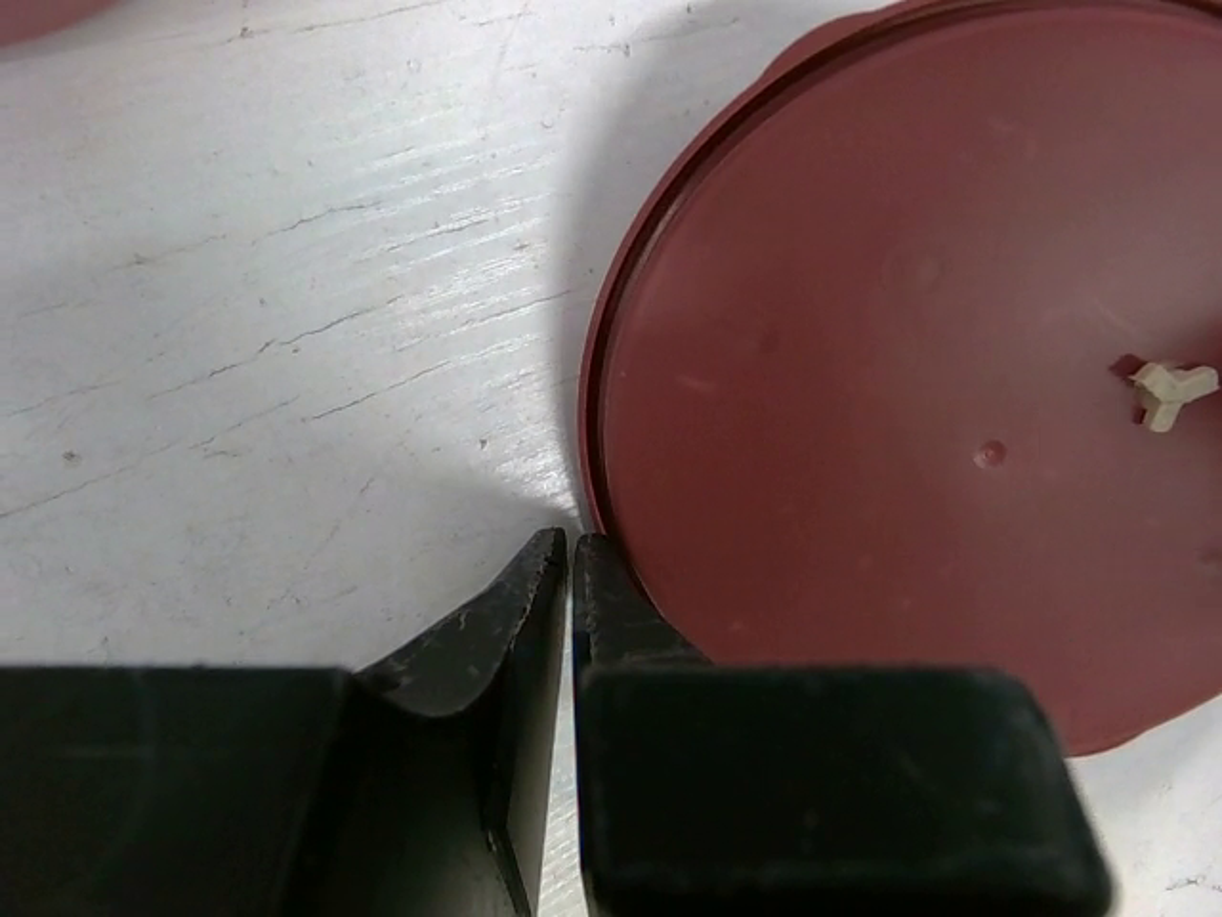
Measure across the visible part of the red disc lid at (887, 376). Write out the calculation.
Actual size ≈ 9.2 cm
Opposite edges: (585, 376), (1125, 376)
Size in the image = 1125 − 585 = 540 px
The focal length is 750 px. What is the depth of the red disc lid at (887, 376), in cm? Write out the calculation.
Distance from the camera = focal length × actual size ÷ size in the image = 750 × 9.2 ÷ 540 = 12.8 cm
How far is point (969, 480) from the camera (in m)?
0.130
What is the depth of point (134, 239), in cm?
11.8
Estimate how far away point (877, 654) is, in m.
0.141
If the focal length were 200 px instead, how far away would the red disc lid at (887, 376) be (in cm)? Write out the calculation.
Distance from the camera = focal length × actual size ÷ size in the image = 200 × 9.2 ÷ 540 = 3.4 cm
